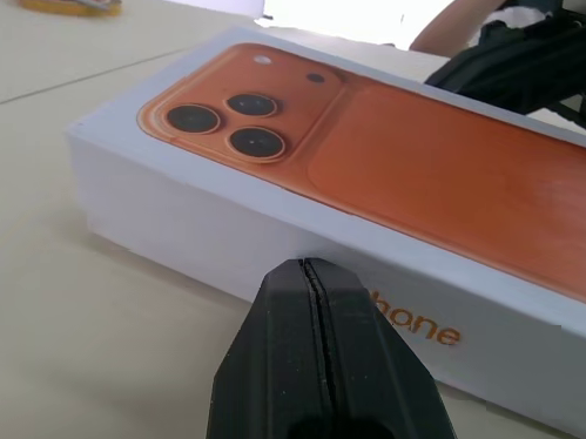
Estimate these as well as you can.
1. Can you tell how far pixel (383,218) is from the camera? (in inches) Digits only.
4.1
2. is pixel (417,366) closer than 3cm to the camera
no
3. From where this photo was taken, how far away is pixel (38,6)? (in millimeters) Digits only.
447
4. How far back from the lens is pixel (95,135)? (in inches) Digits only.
4.3
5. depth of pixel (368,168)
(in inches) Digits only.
4.8
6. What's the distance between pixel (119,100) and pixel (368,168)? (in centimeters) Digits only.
6.9
